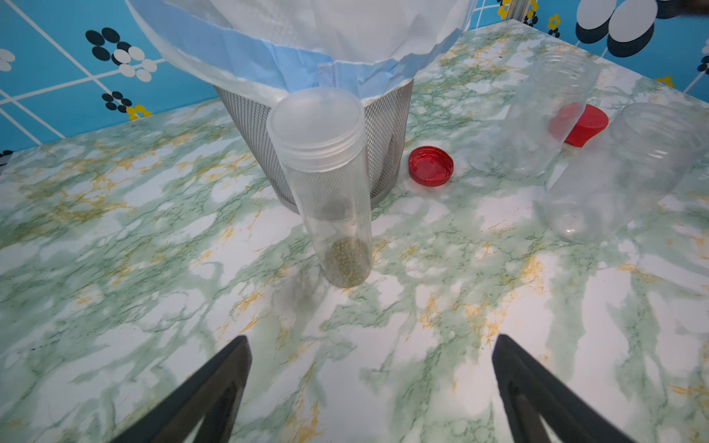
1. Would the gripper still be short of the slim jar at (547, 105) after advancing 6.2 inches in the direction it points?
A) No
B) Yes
B)
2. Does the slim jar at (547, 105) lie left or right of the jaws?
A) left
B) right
B)
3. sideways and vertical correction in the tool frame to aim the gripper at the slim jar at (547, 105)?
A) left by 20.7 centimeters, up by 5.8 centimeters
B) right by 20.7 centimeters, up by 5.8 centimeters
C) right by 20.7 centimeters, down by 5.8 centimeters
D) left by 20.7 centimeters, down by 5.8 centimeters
B)
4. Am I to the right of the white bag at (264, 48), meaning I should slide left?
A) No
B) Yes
B)
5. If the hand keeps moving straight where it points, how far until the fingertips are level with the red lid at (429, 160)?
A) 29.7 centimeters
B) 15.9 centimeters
A)
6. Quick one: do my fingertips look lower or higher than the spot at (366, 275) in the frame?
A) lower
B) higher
A)
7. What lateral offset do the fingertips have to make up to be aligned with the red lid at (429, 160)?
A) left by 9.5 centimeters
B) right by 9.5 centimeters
B)
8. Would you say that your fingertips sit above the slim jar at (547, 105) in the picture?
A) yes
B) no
B)
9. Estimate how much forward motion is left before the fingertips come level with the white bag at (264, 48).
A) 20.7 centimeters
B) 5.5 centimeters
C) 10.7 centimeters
C)
